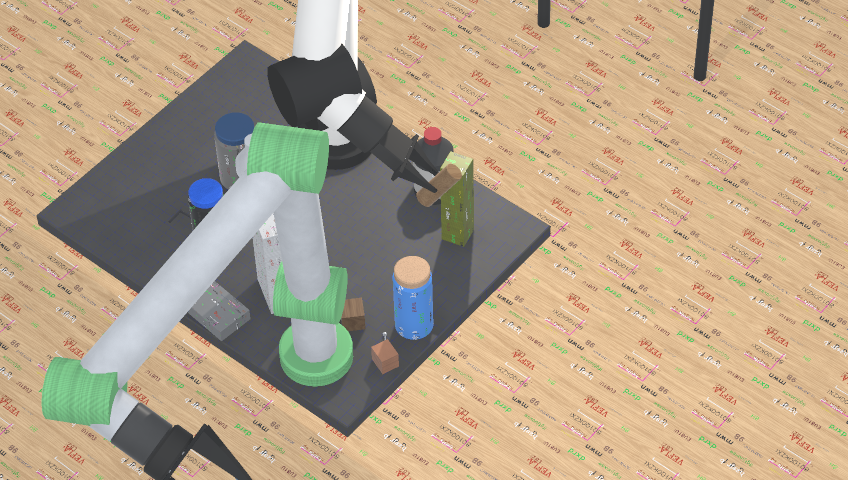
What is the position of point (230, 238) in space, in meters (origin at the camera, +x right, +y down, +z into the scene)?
(-0.275, -0.002, 3.304)

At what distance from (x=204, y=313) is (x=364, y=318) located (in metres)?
0.264

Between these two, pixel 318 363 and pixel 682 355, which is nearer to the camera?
pixel 318 363

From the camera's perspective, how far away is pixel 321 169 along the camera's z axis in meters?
3.335

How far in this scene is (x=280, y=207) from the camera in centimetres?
339.2

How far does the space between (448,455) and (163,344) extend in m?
0.639

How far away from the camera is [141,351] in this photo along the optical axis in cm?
330.7

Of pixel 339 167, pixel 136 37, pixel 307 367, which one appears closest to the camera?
pixel 307 367

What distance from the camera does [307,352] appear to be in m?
3.723

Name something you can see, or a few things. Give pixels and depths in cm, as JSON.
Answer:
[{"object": "block", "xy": [353, 315], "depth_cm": 379.6}, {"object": "jar", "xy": [413, 297], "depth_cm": 371.4}]

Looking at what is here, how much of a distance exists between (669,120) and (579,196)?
29.5 cm

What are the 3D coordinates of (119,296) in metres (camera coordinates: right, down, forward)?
(-0.628, 0.117, 4.793)

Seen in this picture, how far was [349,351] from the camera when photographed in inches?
147.82

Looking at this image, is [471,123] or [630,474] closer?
[630,474]

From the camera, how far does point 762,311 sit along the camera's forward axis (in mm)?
4734

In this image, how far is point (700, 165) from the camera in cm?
498.3

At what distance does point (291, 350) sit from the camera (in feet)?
12.326

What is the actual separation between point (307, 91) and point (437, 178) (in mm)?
256
